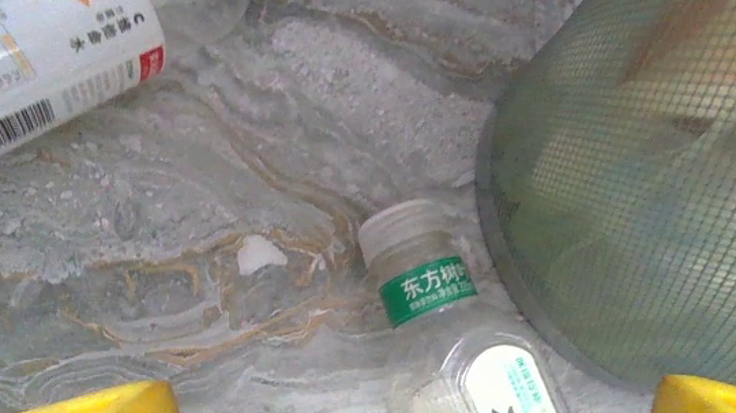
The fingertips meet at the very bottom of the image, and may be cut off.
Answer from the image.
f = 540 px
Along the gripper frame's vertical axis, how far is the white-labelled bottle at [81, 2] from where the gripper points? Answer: Up 0.057 m.
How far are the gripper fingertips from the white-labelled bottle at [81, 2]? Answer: Roughly 0.181 m.
